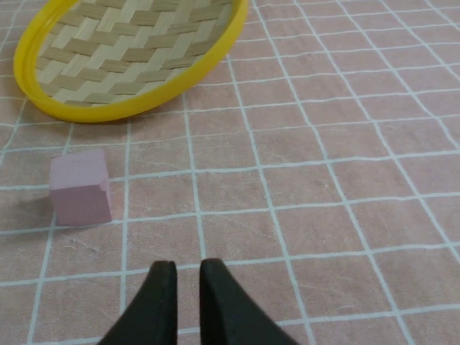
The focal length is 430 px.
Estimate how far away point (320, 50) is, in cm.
43.2
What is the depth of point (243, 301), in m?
0.091
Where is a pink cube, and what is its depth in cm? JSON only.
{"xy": [79, 168], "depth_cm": 27.1}
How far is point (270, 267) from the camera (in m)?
0.250
